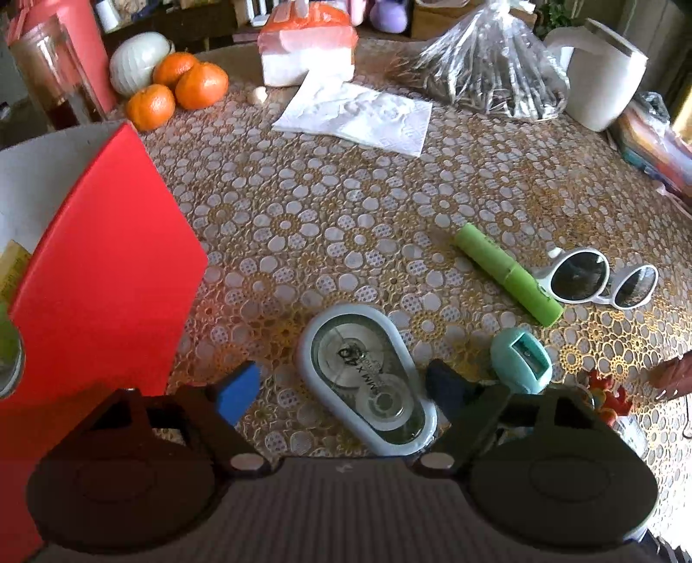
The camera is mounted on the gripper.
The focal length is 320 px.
**Any idea how far point (501, 193) is from point (251, 217) in mm?**
182 millimeters

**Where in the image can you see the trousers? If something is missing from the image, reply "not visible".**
not visible

**Guess how far point (222, 156) is from the lens. (in mm)**
234 millimeters

